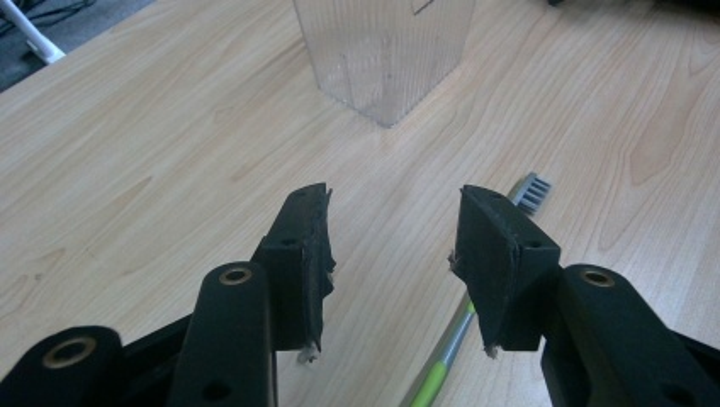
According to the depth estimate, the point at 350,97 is 282mm from the camera.
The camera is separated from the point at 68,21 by 1411mm.
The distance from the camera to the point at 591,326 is 58mm.
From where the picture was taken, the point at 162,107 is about 309mm away.
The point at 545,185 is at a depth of 237mm.
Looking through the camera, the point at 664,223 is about 228mm away.
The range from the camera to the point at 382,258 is 228mm.
